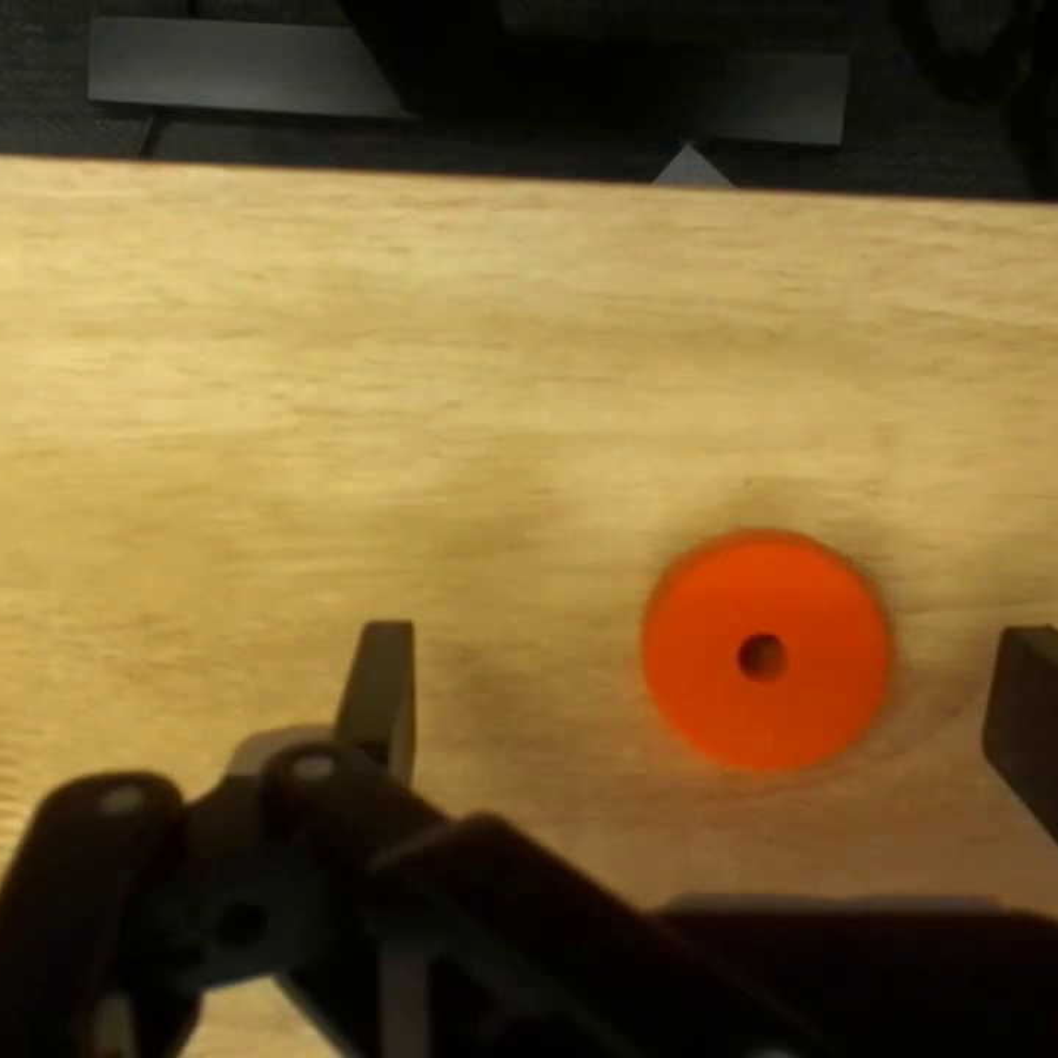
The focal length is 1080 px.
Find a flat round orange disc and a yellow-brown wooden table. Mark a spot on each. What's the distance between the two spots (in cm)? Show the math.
Flat round orange disc: pixel (764, 707), depth ≈ 16.5 cm
Yellow-brown wooden table: pixel (38, 443), depth ≈ 18.0 cm
Difference across the image ≈ 12.5 cm
Depth difference = 18.0 − 16.5 = 1.5 cm
Straight-line distance = √(difference across the image² + depth difference²) = √(12.5² + 1.5²) = 12.6 cm
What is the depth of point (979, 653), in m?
0.17
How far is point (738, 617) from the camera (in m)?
0.16
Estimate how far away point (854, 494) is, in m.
0.17
